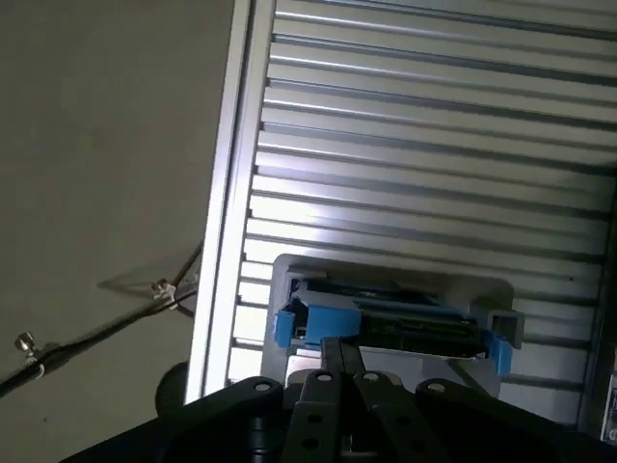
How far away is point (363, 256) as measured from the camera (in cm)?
34.5

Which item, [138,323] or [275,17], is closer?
[275,17]

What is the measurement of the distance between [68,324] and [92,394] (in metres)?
0.227

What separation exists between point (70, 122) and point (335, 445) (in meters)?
1.377

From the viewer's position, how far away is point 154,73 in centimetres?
116.2

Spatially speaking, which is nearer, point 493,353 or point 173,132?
point 493,353

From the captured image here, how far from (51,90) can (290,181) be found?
120.9cm

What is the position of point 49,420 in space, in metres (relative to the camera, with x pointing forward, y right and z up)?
(1.161, -0.795, -0.564)

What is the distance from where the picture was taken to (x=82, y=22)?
1174 millimetres

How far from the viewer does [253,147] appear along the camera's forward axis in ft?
1.138

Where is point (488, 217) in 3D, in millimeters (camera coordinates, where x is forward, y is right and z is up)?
(345, 163, 17)

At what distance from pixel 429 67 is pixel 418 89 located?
22 millimetres

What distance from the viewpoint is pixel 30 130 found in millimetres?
1175

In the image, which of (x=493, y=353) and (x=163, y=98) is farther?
(x=163, y=98)

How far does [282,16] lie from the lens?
0.345m

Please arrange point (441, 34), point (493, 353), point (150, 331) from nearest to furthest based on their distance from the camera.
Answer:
point (493, 353) → point (441, 34) → point (150, 331)

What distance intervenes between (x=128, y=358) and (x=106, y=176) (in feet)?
1.838

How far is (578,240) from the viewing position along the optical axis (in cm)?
34.5

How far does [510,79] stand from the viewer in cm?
34.0

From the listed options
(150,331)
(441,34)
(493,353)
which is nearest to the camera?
(493,353)

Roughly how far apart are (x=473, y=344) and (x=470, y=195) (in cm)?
18.8

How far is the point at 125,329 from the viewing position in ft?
3.768

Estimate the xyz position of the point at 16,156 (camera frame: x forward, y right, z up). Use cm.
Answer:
(117.6, -90.8, 24.9)
